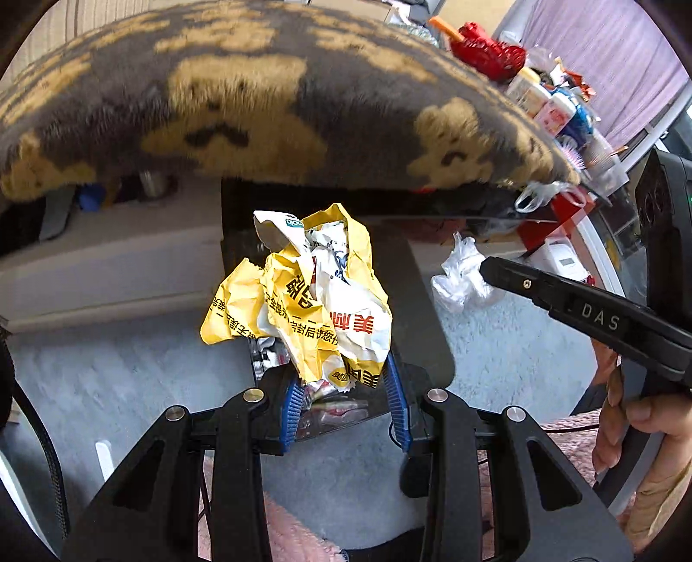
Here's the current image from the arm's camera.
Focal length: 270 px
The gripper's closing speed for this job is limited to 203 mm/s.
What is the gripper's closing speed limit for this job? The gripper's closing speed is limited to 203 mm/s.
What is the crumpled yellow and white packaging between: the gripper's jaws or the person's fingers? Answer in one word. Jaws
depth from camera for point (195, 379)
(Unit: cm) Estimated at 36.0 cm.
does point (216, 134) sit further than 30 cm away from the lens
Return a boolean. false
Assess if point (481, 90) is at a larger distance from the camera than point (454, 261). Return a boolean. true
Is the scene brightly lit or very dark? The scene is brightly lit, with the floor and objects easy to see.
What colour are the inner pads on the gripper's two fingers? Blue
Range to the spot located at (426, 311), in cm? It's about 27.6 cm away.
